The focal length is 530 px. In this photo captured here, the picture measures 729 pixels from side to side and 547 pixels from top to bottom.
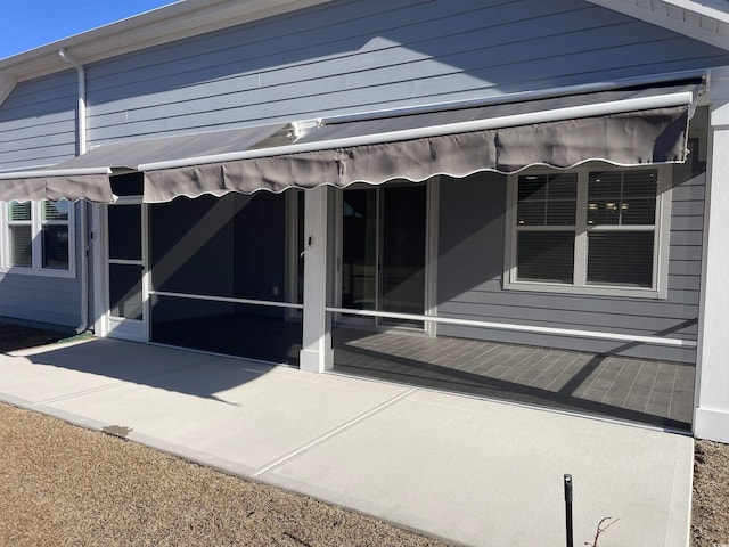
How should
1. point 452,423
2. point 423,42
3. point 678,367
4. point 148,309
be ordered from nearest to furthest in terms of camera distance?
point 452,423, point 423,42, point 678,367, point 148,309

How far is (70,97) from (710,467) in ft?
30.6

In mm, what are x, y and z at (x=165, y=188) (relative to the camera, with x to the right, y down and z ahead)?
(-1812, -774, 4793)

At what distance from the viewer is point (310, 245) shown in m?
5.92

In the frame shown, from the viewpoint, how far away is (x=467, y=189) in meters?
7.60

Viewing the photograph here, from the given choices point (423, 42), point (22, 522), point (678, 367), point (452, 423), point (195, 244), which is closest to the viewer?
point (22, 522)

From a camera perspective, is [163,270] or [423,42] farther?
[163,270]

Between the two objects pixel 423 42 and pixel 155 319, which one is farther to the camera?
pixel 155 319

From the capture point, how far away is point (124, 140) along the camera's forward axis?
299 inches

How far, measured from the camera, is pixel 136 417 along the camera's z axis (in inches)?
178

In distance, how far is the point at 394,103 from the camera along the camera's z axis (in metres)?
5.48

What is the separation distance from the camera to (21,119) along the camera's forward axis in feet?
29.4

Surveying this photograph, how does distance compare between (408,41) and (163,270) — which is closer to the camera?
(408,41)

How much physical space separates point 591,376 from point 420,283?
2958mm

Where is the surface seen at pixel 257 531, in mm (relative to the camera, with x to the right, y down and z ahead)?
(-568, 1375, 2801)

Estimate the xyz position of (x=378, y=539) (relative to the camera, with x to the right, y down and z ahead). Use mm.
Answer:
(74, 1381, 2729)

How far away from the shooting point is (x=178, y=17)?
6613 millimetres

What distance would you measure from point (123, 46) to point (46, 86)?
7.00 feet

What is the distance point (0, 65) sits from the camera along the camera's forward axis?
8.49 m

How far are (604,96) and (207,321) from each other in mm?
7503

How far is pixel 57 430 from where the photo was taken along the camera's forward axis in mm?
4242

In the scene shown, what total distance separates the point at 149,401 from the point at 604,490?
3.89 meters

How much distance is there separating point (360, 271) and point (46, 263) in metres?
5.30
